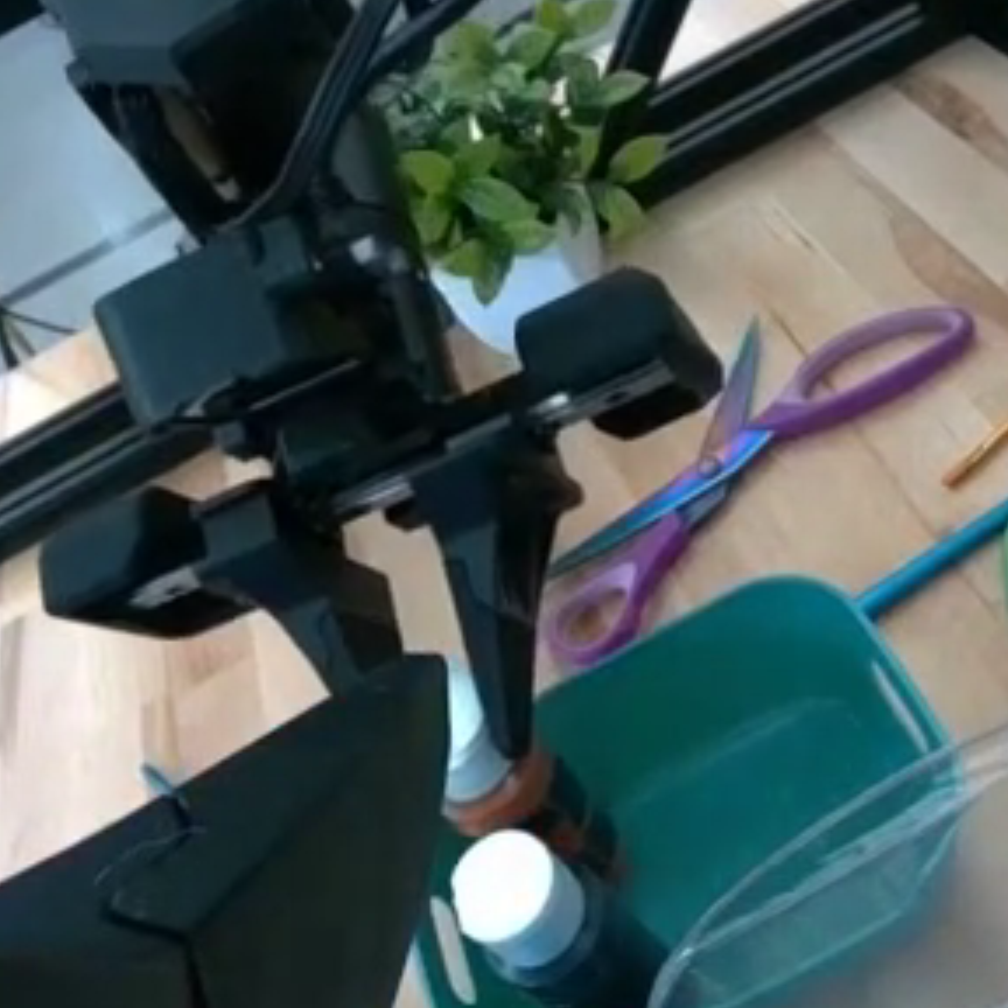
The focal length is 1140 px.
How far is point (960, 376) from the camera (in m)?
0.454
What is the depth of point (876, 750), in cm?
36.3
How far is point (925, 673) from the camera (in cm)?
37.9
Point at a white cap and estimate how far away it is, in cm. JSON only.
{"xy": [523, 904], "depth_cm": 26.2}
